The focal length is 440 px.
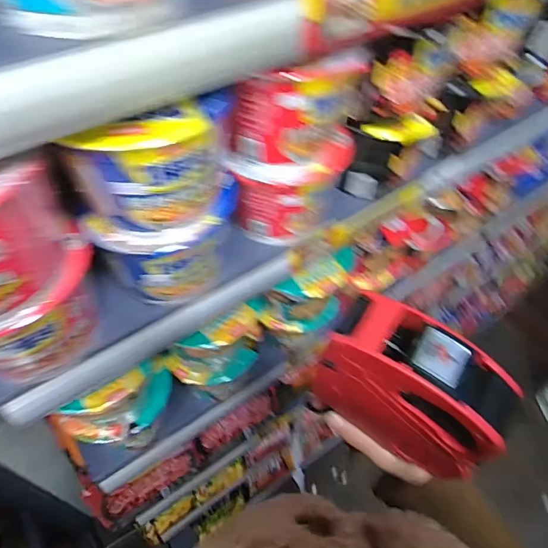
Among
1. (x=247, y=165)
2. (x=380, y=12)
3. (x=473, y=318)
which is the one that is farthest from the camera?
(x=473, y=318)

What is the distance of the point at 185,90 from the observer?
0.30 meters

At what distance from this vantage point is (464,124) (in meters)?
0.58

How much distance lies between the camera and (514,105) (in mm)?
641

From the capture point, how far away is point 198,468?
0.87 m

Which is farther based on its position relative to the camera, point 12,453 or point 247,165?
point 12,453

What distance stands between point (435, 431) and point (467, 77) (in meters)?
0.44

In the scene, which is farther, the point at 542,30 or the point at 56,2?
the point at 542,30

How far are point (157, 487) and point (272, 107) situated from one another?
28.46 inches

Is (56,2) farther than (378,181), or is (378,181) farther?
(378,181)

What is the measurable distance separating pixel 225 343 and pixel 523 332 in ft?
5.22

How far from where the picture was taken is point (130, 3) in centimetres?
23.8

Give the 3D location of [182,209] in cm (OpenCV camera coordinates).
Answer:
(-7.4, -5.2, 35.3)

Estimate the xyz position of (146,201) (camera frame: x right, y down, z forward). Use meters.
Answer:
(-0.096, -0.055, 0.332)

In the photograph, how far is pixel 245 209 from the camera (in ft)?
1.57

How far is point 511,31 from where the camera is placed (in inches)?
19.28

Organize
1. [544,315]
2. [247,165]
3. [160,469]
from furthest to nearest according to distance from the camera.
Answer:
[544,315], [160,469], [247,165]

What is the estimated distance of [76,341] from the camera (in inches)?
15.77

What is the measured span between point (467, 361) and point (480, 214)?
2.238 ft

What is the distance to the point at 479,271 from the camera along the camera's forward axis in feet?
3.98

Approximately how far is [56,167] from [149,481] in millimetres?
654

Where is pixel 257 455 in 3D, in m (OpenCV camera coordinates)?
(-0.041, 0.448, 1.083)

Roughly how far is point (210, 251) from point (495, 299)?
135.2 centimetres
